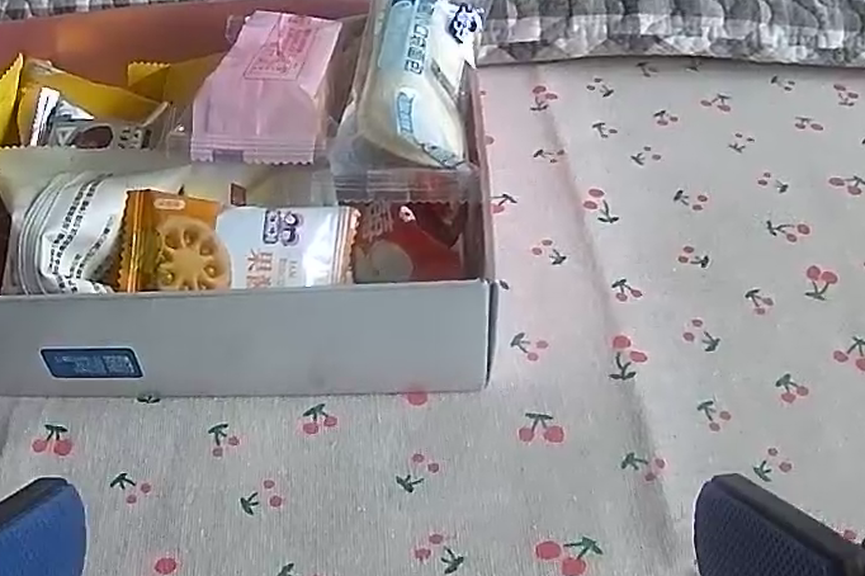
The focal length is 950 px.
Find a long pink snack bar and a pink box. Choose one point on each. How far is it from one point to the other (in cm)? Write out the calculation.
Long pink snack bar: pixel (259, 109), depth ~ 28.2 cm
Pink box: pixel (429, 339), depth ~ 27.5 cm
Difference across the image ~ 8.5 cm
Depth difference = 28.2 - 27.5 = 0.7 cm
Straight-line distance = sqrt(difference across the image**2 + depth difference**2) = sqrt(8.5**2 + 0.7**2) = 8.5 cm
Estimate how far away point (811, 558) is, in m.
0.10
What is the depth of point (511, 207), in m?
0.36
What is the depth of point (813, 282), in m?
0.32
